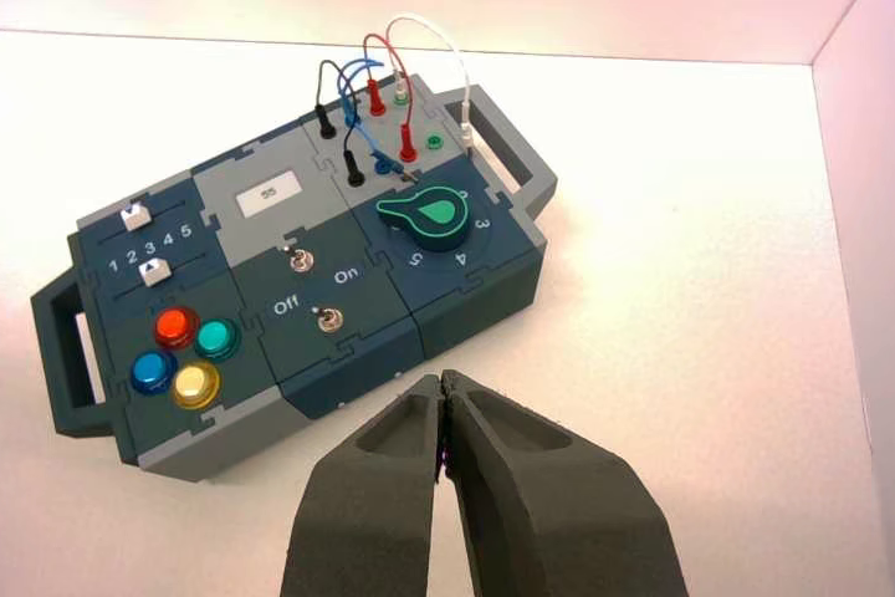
Looking at the red button seen at (178,320) and the red plug seen at (372,83), the camera sits closer to the red button.
Straight-line distance, the red plug seen at (372,83) to the red button seen at (178,320): 24.5 cm.
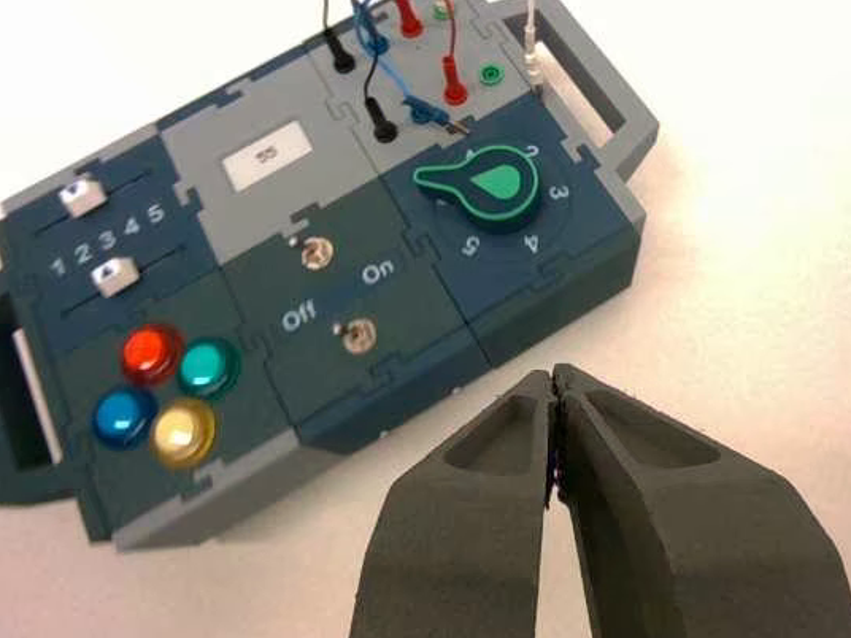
Looking at the red button seen at (150,348) and the red plug seen at (412,26), the camera sits closer to the red button.
Straight-line distance, the red button seen at (150,348) to the red plug seen at (412,26): 23.0 cm.
